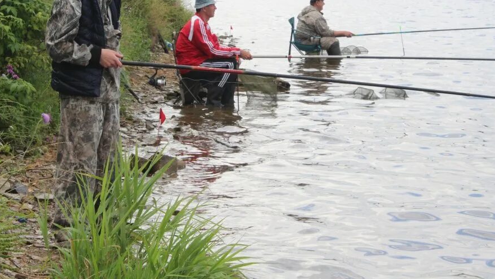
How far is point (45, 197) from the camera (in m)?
5.945
